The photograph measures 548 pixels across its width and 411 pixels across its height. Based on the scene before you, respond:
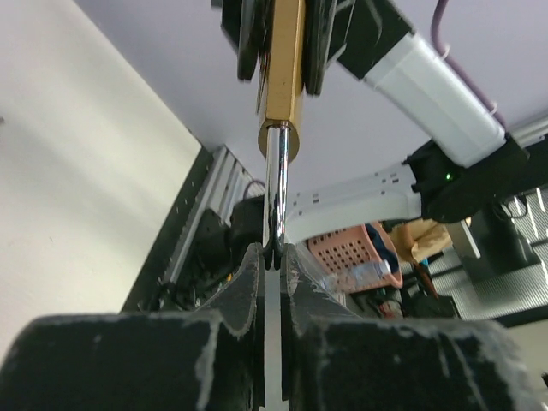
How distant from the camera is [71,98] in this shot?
0.44m

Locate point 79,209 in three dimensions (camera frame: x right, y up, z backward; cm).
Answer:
(-23.4, -0.5, -38.8)

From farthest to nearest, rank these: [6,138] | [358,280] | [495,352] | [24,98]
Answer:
[358,280], [24,98], [6,138], [495,352]

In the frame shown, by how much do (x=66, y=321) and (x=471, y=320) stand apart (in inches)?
1.66

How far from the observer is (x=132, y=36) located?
61.6 centimetres

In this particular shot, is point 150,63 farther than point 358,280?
No

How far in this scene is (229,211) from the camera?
2.184 feet

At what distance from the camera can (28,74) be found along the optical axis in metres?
0.40

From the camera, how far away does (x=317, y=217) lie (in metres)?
0.44

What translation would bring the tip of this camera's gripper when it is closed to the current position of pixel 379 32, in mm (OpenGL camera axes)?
(80, 153, -108)

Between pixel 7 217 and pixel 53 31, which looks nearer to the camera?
pixel 7 217

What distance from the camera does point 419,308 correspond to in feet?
11.32

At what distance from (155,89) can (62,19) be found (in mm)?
202

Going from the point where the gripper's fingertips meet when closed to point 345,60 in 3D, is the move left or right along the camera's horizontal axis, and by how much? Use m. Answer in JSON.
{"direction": "right", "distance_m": 0.056}

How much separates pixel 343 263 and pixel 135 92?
641 mm

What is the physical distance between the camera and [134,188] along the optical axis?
0.47 metres

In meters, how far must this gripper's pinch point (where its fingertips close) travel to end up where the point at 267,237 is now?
0.01

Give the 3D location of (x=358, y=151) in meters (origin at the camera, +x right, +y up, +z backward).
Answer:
(0.177, 0.120, -0.749)

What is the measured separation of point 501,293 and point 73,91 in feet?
14.72

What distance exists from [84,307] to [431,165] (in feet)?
1.40

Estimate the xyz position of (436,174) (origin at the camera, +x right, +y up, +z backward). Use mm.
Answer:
(189, 37, -401)

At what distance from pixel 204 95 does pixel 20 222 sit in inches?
17.43

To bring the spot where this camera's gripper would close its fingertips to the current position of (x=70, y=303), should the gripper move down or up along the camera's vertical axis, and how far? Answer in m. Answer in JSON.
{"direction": "down", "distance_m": 0.082}

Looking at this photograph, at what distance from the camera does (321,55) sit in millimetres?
124

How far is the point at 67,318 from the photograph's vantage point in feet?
0.11

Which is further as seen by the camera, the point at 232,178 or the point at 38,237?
the point at 232,178

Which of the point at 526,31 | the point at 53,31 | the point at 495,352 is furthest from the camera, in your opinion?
the point at 526,31
